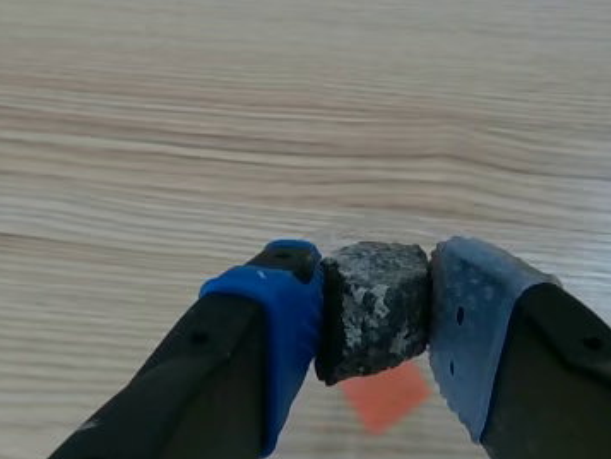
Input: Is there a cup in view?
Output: No, there is no cup in view.
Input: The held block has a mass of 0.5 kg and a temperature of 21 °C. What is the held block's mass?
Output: The held block's mass is 0.5 kg.
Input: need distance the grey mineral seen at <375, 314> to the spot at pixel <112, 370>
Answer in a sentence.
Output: My estimate is 0.101 meters.
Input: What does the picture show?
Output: A gripper with blue-tipped fingers holds a rough dark grey stone-like block above a wood-grain surface with an orange-red patch on it.
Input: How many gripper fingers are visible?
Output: Two gripper fingers are visible.
